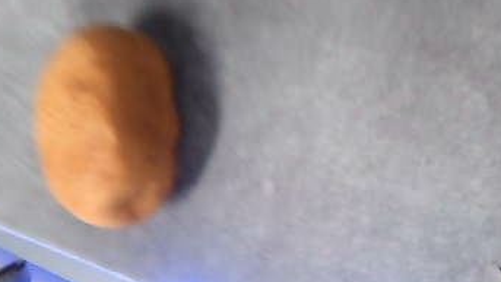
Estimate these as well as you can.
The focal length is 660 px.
the potato grip opening	0.07 metres
estimated depth of the potato	0.28 metres
